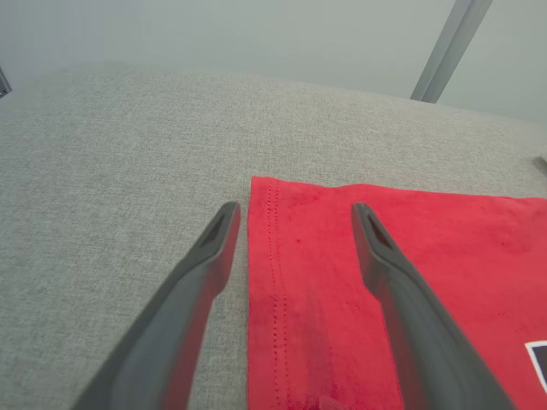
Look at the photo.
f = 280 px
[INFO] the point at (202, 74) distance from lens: 32 cm
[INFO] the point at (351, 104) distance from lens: 31 cm
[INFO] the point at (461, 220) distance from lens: 19 cm
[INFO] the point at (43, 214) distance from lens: 17 cm
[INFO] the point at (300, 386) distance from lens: 12 cm
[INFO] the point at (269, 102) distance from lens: 29 cm
